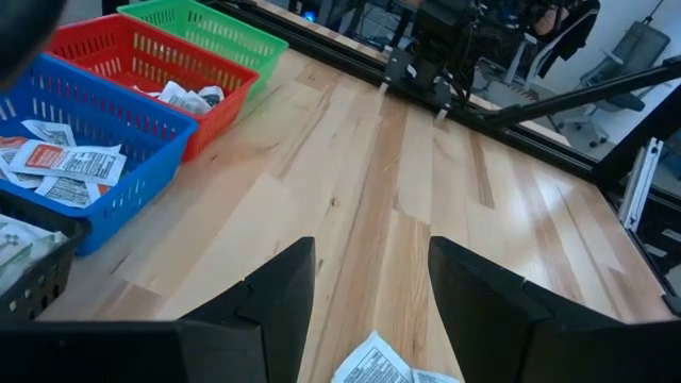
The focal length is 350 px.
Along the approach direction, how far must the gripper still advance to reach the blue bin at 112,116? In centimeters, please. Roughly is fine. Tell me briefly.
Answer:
Looks like 17 cm.
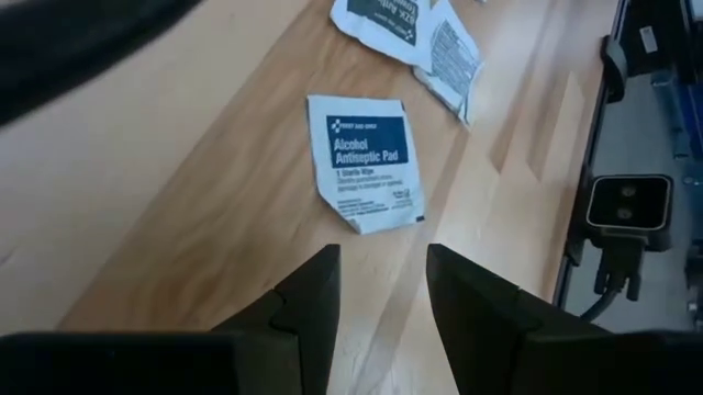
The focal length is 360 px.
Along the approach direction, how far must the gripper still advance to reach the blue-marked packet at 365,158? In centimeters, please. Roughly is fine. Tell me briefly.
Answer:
Looks like 3 cm.
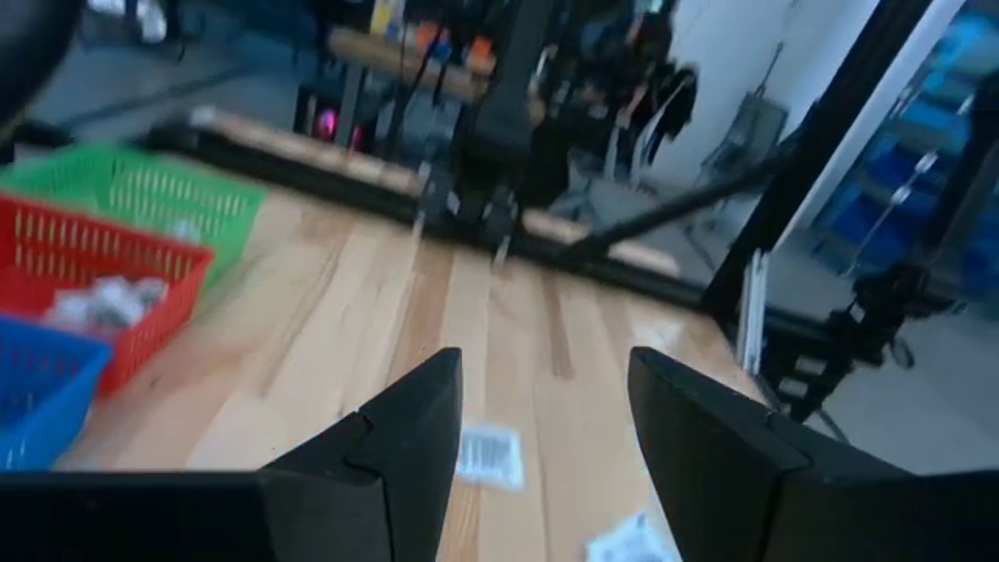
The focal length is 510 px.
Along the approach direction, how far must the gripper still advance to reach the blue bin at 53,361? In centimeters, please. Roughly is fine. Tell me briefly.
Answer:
Looks like 14 cm.
